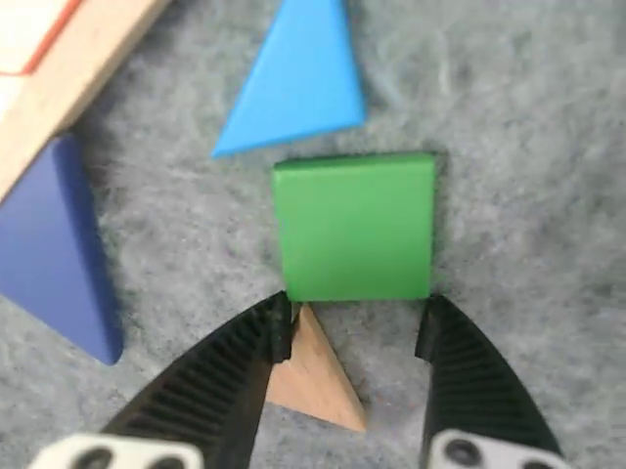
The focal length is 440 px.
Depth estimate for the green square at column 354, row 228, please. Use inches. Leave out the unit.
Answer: 4.0
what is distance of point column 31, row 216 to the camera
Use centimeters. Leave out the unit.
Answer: 10.3
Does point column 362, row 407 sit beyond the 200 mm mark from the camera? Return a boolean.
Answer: false
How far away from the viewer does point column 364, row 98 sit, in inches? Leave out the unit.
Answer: 3.7
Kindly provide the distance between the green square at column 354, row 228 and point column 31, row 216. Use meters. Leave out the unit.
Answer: 0.075
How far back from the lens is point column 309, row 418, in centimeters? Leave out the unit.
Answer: 14.5
